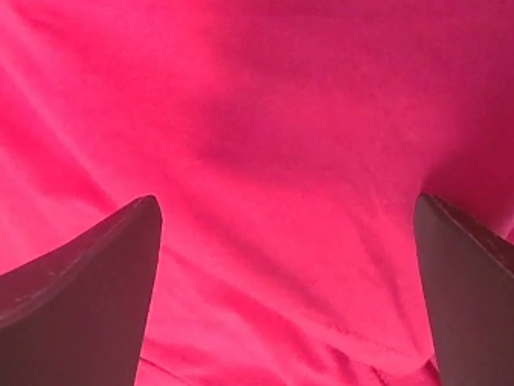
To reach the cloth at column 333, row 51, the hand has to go right.
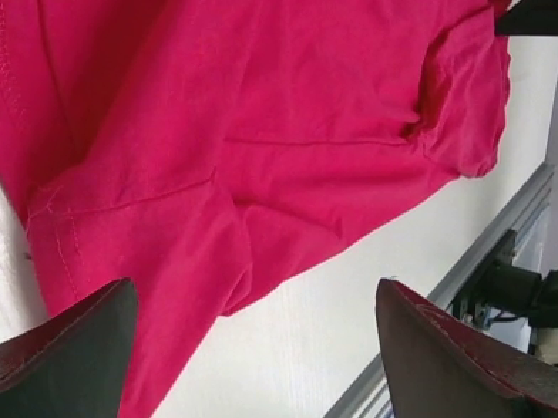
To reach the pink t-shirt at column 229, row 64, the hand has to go left.
